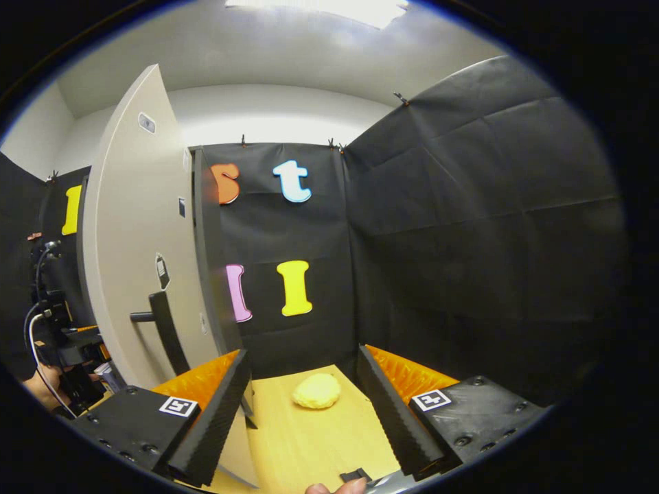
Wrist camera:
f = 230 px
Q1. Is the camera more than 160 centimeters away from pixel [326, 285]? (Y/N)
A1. N

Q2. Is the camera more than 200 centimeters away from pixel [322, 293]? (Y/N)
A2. N

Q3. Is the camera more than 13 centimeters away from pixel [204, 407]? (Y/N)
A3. N

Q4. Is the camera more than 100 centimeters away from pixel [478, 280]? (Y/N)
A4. N

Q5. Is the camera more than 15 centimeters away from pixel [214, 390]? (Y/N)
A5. N

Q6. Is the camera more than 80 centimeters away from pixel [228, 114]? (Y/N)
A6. Y

